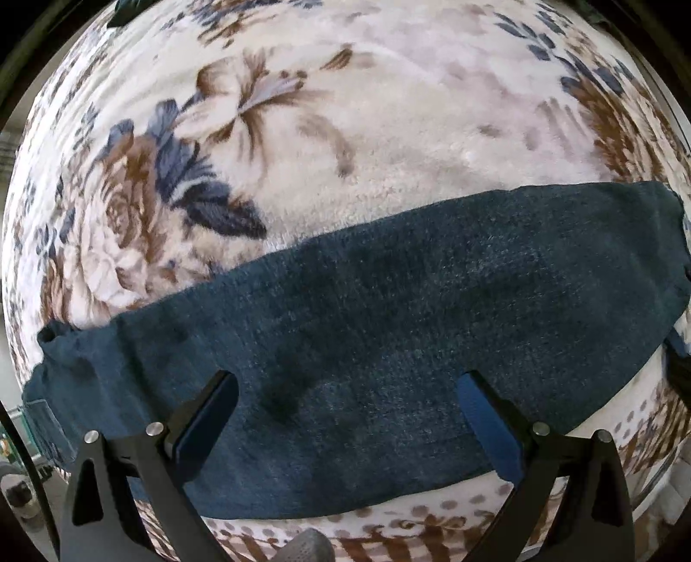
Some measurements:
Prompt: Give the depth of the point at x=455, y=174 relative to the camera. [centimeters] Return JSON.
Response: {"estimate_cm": 12}

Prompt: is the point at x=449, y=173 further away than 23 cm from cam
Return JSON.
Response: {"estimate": false}

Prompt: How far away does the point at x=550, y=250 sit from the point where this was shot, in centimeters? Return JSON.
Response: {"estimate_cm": 11}

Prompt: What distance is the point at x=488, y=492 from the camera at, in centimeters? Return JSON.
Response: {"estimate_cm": 12}

